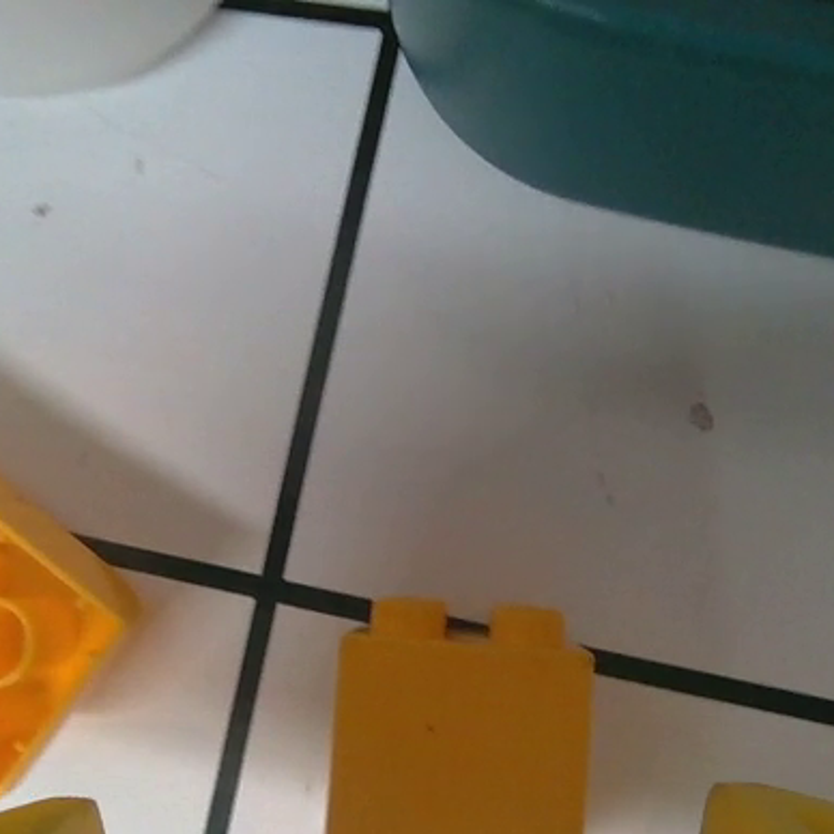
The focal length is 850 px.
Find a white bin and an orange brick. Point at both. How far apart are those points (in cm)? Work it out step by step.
White bin: at (16, 33), depth ≈ 12.7 cm
Orange brick: at (456, 796), depth ≈ 10.4 cm
Difference in the image plane ≈ 12.5 cm
Depth difference = 12.7 - 10.4 = 2.3 cm
Total distance = sqrt(difference in the image plane^2 + depth difference^2) = sqrt(12.5^2 + 2.3^2) = 12.7 cm
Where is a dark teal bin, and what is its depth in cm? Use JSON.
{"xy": [746, 121], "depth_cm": 8.7}
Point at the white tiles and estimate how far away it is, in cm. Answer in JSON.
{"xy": [615, 407], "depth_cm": 13.6}
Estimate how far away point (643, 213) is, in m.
0.13
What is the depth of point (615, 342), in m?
0.14
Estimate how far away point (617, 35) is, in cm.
7.7
